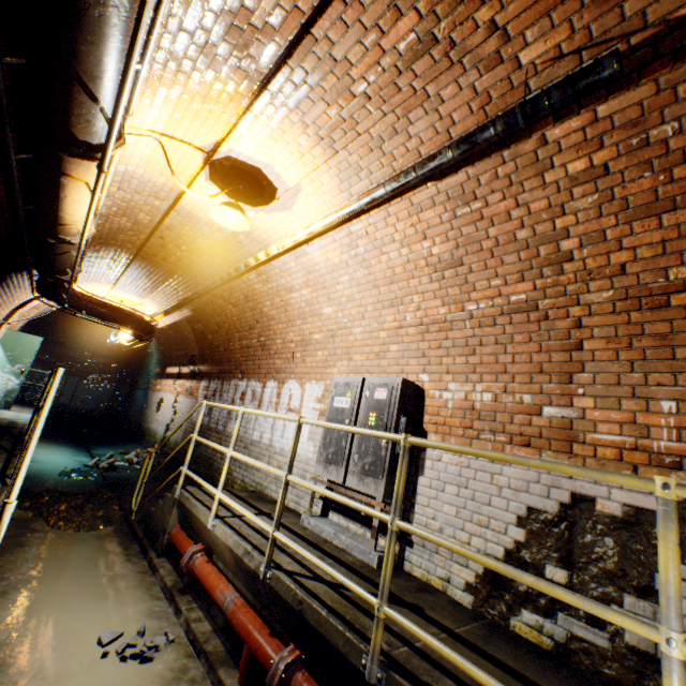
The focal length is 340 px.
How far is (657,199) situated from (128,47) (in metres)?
3.29

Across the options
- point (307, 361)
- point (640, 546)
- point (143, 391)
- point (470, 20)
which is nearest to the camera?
point (470, 20)

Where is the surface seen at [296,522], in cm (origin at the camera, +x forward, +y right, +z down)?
(436, -59, 228)

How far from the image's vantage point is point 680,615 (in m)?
1.18

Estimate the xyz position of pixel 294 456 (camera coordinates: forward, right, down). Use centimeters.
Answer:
(310, -44, 102)

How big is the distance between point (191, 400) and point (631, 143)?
1018 centimetres

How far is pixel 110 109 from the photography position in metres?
2.01

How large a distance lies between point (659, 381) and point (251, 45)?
3877 millimetres

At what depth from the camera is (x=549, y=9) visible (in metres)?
2.07

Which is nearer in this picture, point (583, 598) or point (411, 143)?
point (583, 598)

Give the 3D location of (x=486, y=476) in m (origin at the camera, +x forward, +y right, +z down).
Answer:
(3.16, 1.32, 1.23)

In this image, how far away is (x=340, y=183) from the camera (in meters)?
3.79

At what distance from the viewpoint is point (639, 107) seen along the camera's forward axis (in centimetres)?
220

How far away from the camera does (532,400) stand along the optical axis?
120 inches

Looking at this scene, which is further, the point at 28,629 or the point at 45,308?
the point at 45,308

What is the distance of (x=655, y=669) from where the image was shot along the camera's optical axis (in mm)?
2078

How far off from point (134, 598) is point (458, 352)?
4.45m

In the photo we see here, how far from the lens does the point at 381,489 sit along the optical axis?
11.8 ft

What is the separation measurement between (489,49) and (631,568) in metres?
3.62

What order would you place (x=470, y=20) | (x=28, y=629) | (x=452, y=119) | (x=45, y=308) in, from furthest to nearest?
(x=45, y=308) > (x=28, y=629) > (x=452, y=119) > (x=470, y=20)

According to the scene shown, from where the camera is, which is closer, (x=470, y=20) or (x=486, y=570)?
(x=470, y=20)

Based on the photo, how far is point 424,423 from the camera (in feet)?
12.5

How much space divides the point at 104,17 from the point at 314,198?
9.19ft
